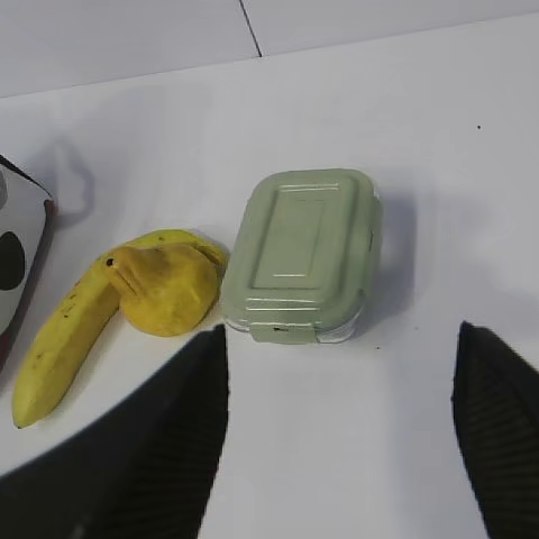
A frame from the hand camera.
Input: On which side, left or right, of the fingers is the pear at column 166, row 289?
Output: Left.
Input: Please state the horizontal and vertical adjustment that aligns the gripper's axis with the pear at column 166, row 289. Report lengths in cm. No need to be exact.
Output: Left by 12 cm and down by 12 cm.
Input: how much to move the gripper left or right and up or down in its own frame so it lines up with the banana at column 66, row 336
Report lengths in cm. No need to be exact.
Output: Left by 20 cm and down by 16 cm.
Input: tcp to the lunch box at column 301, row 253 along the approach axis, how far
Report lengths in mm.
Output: 253 mm.
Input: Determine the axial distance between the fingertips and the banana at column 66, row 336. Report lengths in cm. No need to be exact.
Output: 26 cm.
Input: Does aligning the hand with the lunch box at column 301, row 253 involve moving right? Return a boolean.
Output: False
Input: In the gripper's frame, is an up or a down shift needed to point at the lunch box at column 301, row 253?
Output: Down.
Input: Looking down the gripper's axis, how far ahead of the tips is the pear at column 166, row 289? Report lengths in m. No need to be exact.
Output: 0.26 m.
